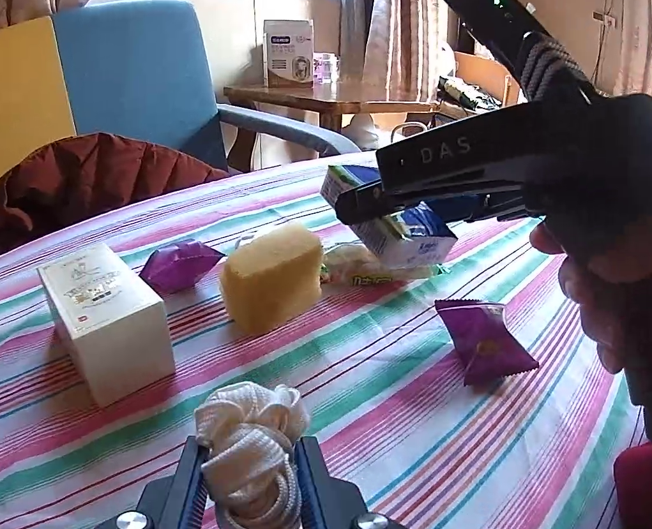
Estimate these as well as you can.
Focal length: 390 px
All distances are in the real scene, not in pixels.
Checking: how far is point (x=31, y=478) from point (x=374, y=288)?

roughly 259 mm

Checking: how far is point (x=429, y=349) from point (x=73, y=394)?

roughly 220 mm

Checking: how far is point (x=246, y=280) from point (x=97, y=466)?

roughly 124 mm

